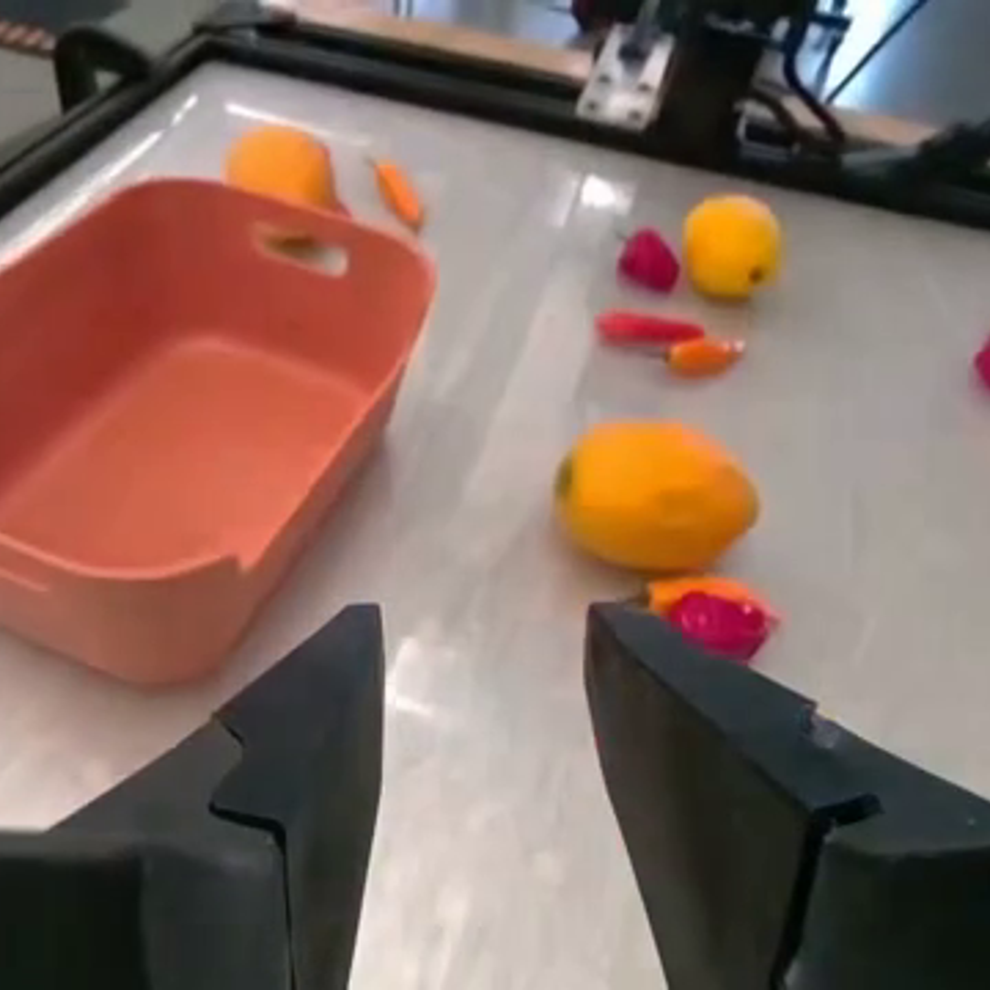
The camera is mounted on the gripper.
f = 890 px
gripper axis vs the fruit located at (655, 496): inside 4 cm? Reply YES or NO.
NO.
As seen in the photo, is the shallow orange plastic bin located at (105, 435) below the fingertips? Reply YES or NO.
NO.
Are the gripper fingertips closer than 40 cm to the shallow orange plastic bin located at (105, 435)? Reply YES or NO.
YES.
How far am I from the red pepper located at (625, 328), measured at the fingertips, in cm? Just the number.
37.8
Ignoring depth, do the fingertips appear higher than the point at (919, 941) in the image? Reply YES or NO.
YES.
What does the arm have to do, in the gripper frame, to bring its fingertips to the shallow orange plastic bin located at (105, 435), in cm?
left 13.8, down 4.8, forward 27.0
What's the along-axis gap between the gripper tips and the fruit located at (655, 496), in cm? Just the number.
20.9
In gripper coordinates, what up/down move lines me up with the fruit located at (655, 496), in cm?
down 5.3
